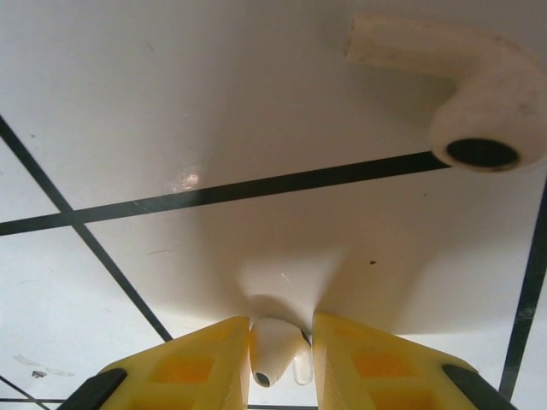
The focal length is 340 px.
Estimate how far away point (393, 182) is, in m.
0.06
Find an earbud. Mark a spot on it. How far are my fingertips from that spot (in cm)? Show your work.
Where the fingertips would meet: at (280, 333), depth ≈ 9.3 cm
Earbud: at (273, 354), depth ≈ 8.6 cm
Ahead = object depth - fingertip depth = 8.6 - 9.3 = -0.7 cm
Right of the fingertips ≈ -0.2 cm
Down from the fingertips ≈ 0.3 cm
Distance = √(ahead² + right² + down²) = √((-0.7)² + (-0.2)² + 0.3²) = 0.8 cm
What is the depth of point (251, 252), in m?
0.08
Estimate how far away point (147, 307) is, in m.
0.10
